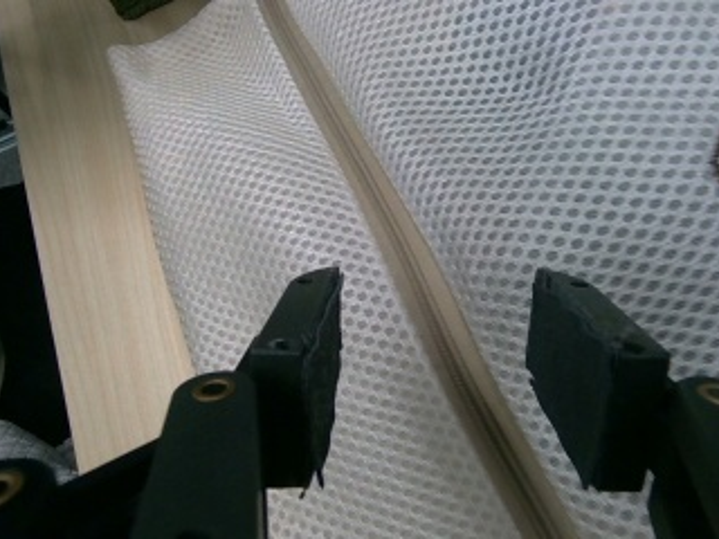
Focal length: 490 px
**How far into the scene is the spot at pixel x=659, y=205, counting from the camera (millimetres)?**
134

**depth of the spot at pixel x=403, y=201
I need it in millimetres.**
178

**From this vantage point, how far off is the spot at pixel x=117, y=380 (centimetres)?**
21.8

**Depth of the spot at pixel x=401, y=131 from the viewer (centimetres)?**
18.6

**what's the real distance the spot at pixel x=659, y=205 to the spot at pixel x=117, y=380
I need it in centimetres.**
21.9

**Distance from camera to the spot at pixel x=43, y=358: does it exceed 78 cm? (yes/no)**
No

